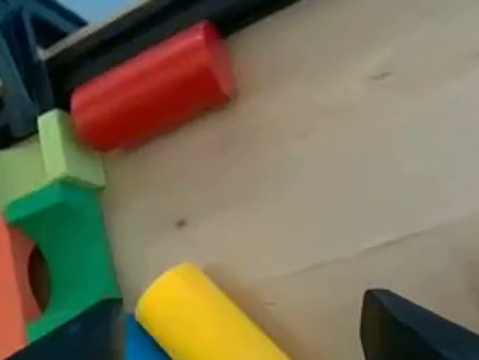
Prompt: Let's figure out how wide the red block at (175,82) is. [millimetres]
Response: 31 millimetres

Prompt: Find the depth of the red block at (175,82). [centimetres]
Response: 21.9 centimetres

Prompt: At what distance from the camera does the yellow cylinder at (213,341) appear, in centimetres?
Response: 19.9 centimetres

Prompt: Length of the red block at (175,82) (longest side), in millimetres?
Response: 68 millimetres

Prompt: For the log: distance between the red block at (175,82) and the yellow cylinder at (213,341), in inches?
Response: 3.9 inches

